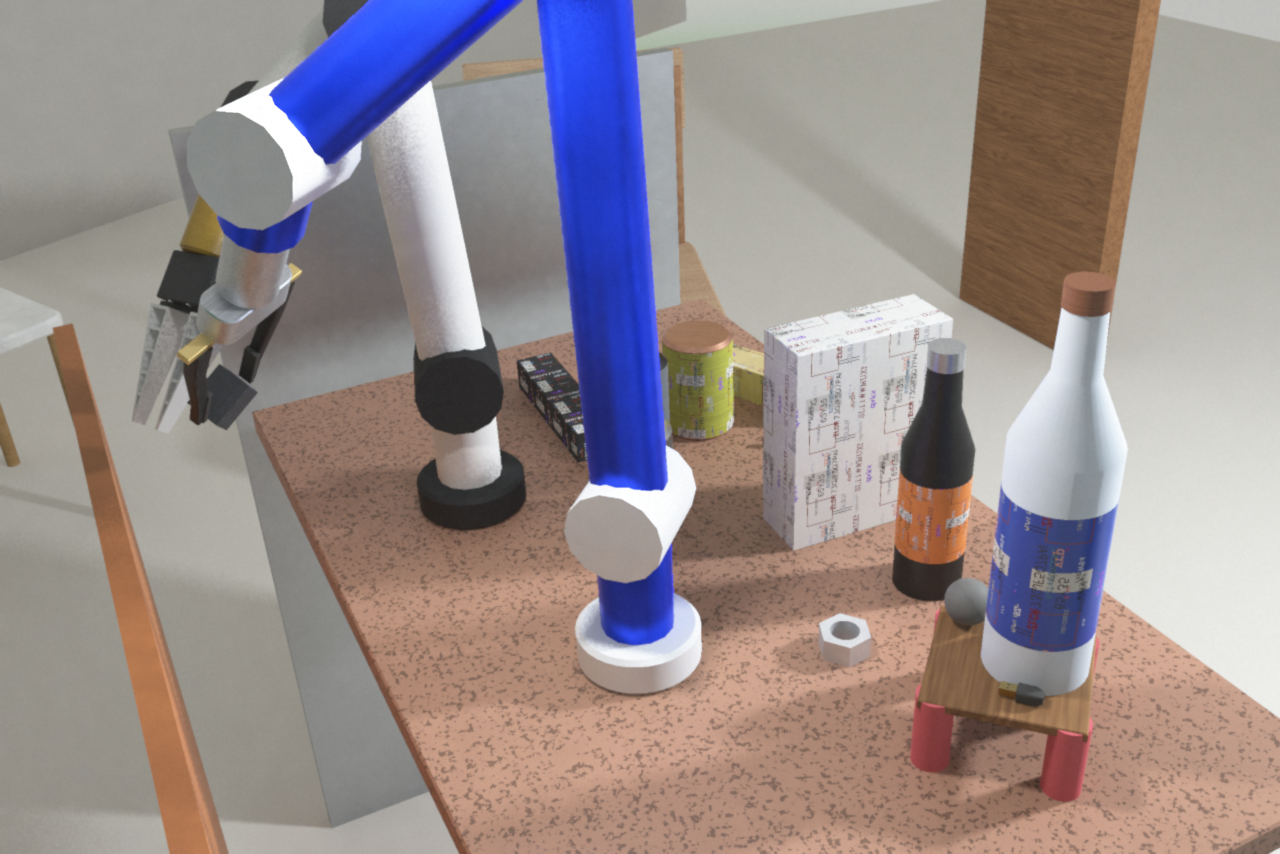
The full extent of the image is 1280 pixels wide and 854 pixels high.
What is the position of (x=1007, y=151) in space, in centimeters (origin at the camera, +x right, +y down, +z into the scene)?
(89.2, -66.9, 307.2)

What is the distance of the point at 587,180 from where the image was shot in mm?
817

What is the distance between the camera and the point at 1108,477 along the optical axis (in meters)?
0.808

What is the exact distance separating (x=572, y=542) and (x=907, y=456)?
11.45 inches

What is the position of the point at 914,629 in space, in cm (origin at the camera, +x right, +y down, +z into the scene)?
(23.0, 17.0, 106.1)

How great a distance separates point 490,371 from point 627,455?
0.882 feet

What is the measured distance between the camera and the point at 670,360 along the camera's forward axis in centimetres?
130.7

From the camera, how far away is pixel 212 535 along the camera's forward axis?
2.566 m

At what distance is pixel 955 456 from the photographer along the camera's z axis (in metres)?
1.023

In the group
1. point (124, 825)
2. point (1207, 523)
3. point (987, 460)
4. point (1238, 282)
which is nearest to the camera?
point (124, 825)

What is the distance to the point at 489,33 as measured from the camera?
534.3 centimetres

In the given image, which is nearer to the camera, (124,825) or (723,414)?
(723,414)

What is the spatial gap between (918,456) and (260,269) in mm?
531

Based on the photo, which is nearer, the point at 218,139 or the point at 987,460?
the point at 218,139

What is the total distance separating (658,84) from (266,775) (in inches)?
47.77

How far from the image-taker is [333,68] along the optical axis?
782mm

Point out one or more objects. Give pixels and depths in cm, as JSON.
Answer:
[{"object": "block", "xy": [227, 396], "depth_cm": 104.5}, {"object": "ball", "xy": [966, 601], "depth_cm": 94.4}]

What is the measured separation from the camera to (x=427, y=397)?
1146mm
